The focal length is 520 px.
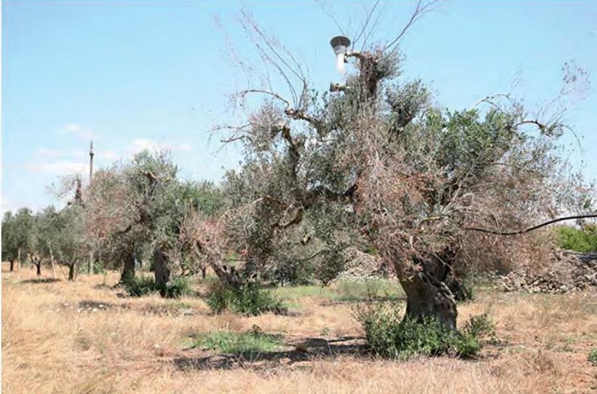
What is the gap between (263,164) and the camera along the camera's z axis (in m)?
9.69

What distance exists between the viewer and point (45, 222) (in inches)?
1344

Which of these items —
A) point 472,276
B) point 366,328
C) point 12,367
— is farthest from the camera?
point 472,276

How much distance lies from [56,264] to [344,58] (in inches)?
1415

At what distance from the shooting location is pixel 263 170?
9.66 meters

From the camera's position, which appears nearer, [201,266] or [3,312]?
[3,312]

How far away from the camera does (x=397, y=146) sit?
29.7 feet

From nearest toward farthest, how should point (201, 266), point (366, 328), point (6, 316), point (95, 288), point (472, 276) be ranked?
point (6, 316) < point (366, 328) < point (472, 276) < point (201, 266) < point (95, 288)

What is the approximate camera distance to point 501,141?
31.1 feet

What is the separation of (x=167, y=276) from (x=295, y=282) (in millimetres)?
9832

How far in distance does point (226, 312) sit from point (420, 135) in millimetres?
8716

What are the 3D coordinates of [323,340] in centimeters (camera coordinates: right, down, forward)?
(58, 332, 1213)

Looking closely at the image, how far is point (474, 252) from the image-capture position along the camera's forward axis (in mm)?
9656

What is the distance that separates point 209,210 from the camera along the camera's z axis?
1964cm

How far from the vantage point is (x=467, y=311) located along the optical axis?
16.3 m

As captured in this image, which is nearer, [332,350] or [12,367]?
[12,367]

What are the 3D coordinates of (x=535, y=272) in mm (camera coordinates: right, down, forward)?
(4871, 1556, 10773)

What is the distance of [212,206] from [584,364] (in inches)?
548

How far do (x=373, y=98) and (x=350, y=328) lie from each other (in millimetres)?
6691

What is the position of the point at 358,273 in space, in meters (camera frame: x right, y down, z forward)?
(3.73, 4.75, 32.56)

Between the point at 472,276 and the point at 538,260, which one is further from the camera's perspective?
the point at 472,276

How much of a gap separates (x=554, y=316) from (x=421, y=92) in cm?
907

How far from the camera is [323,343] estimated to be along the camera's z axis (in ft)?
38.3
